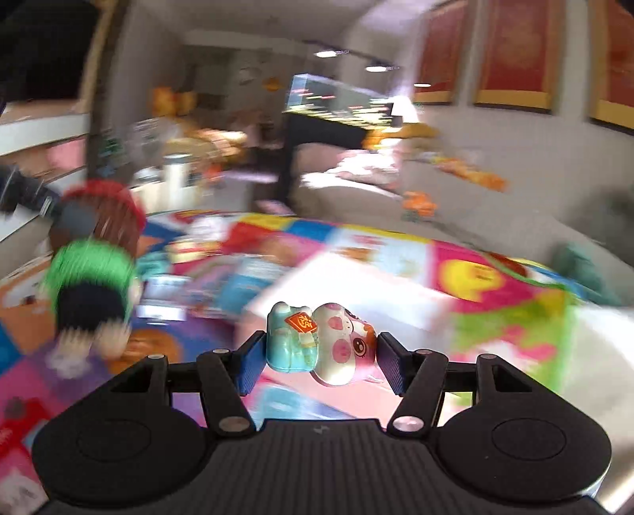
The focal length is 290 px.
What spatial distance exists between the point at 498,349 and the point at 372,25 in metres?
3.802

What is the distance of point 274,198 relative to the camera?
2.461 metres

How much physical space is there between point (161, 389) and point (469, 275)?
55.5 cm

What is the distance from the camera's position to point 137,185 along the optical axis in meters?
0.751

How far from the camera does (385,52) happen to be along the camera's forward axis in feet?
9.228

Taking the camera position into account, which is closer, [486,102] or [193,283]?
[193,283]

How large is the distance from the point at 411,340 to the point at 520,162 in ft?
4.481

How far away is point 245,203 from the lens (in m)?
1.204

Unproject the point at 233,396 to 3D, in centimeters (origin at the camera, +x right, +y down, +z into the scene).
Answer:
(-2.2, 3.2, 6.7)

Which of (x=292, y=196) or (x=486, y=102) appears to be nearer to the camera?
(x=486, y=102)

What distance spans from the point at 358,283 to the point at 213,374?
34.4 centimetres

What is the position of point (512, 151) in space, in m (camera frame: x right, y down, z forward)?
(1.013, -0.617, 1.244)

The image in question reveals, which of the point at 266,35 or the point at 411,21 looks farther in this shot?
the point at 266,35

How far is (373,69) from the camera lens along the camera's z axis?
239.1 cm

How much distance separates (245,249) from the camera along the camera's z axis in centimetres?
51.1

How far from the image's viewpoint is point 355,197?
1.532 metres

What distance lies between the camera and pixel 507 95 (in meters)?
1.216
